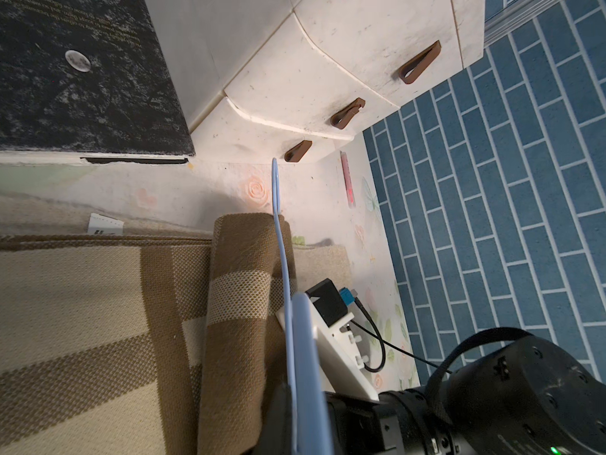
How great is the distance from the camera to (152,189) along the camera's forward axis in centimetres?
22.0

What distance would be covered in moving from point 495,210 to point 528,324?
0.759 ft

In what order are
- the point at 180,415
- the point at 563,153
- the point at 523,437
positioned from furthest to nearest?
the point at 563,153 → the point at 180,415 → the point at 523,437

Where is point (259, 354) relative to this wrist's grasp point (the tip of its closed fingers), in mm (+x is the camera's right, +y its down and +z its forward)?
(-27, 25, 76)

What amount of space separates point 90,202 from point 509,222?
0.71 meters

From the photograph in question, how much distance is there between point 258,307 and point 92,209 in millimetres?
136

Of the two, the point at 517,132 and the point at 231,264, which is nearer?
the point at 231,264

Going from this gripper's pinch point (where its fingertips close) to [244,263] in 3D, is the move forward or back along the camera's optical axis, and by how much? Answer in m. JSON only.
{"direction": "forward", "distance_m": 0.093}

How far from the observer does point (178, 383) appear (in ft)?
0.57

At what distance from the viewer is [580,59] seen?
1.691 feet

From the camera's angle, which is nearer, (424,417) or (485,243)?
(424,417)

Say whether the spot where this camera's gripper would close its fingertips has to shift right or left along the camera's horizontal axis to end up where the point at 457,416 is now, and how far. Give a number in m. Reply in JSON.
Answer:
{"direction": "right", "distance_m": 0.107}

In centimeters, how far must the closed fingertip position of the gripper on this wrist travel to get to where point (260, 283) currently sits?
9.6

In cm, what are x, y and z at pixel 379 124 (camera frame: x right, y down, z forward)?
(21.0, -26.1, 72.8)

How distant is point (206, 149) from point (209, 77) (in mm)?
62

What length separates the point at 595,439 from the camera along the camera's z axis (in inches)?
4.68

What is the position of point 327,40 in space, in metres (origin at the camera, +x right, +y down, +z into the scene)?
(0.016, -0.118, 0.183)

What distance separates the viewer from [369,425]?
16.5 centimetres

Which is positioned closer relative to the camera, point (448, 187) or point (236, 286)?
point (236, 286)

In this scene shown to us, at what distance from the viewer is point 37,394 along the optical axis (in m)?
0.12

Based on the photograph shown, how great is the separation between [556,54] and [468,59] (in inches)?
16.45

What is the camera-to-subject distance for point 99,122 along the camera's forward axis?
18.5 cm

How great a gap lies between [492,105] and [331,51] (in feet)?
1.89

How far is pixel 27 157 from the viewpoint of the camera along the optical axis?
0.513 ft

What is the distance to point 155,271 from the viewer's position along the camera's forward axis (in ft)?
0.62

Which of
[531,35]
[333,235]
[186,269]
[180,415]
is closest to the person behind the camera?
[180,415]

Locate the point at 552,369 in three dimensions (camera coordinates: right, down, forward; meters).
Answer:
(0.140, 0.075, 0.143)
